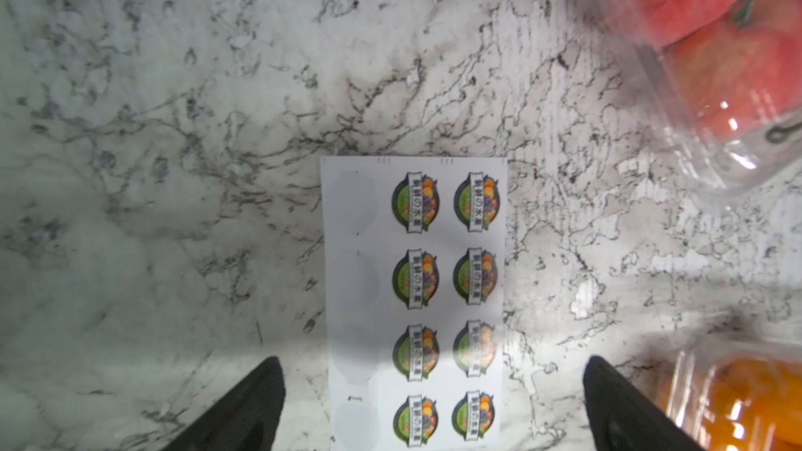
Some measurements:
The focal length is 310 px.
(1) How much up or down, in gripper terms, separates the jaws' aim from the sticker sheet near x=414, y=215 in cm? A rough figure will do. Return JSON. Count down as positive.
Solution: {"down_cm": -3}
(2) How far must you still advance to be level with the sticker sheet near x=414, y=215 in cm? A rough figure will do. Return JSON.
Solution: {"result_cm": 4}
